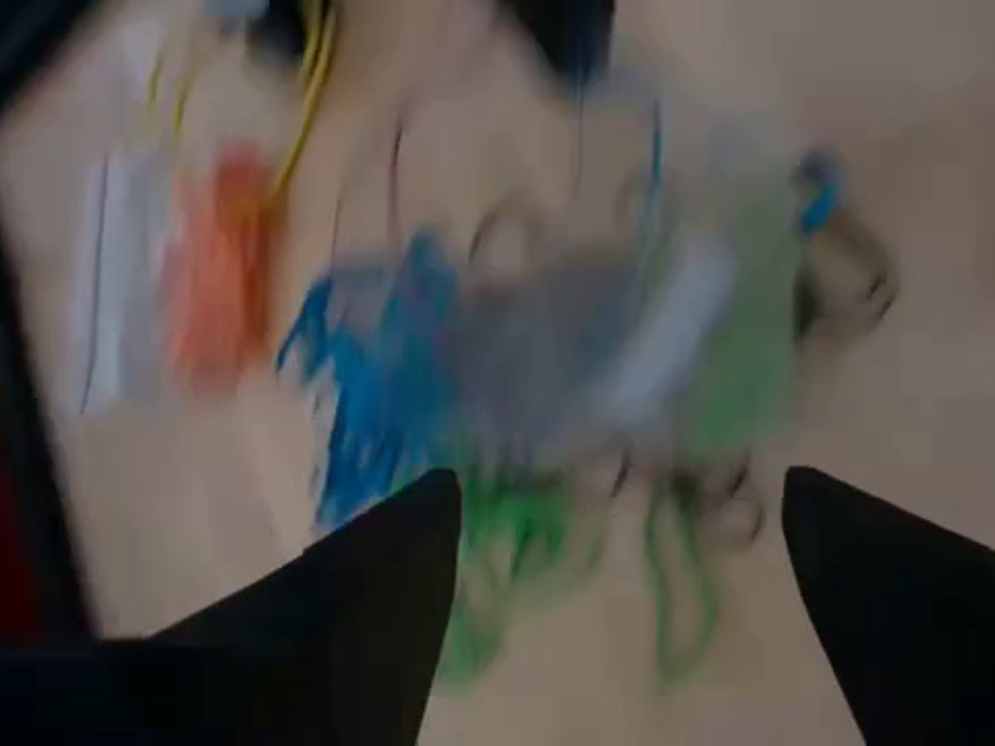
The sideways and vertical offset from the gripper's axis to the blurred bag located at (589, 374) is 0.3 cm to the left and 4.4 cm down.
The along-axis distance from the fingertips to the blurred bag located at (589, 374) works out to 18.3 cm.
